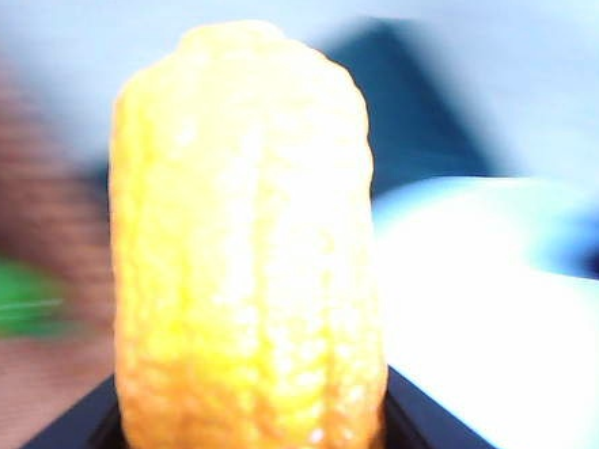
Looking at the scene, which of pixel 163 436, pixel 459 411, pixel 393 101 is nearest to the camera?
pixel 163 436

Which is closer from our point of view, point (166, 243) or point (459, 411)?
point (166, 243)

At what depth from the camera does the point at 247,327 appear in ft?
0.254

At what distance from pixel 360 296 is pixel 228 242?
2.1 cm

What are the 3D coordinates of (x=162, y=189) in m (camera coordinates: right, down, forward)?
(-0.018, -0.005, 0.080)

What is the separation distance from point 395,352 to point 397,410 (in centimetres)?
27.0

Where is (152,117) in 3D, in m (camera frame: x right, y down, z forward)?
(-0.020, -0.015, 0.082)

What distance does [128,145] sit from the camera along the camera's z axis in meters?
0.084

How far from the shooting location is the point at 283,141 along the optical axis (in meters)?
0.084

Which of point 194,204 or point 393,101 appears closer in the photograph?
point 194,204

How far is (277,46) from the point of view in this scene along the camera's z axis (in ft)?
0.296

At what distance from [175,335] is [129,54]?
32.3 cm

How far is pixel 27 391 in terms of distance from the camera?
282mm

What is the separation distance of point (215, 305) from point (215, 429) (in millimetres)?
15

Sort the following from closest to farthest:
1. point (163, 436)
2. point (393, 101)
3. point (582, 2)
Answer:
1. point (163, 436)
2. point (393, 101)
3. point (582, 2)

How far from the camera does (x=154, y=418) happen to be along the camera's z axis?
7.9 cm

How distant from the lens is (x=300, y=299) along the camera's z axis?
8.0 centimetres

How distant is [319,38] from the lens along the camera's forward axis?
424 millimetres

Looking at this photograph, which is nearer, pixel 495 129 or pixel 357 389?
pixel 357 389

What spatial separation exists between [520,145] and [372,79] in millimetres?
123

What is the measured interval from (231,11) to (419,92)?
0.142m

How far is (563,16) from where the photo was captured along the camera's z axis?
52.3 cm

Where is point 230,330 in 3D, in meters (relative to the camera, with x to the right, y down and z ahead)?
(-0.009, 0.013, 0.077)
